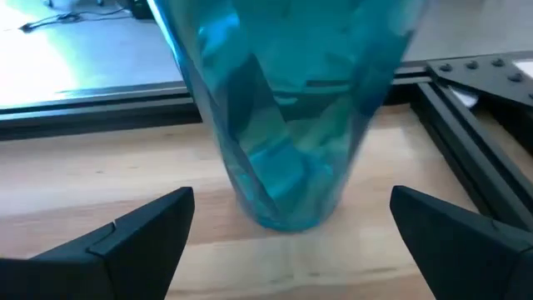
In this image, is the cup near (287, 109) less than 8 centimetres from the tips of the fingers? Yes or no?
Yes
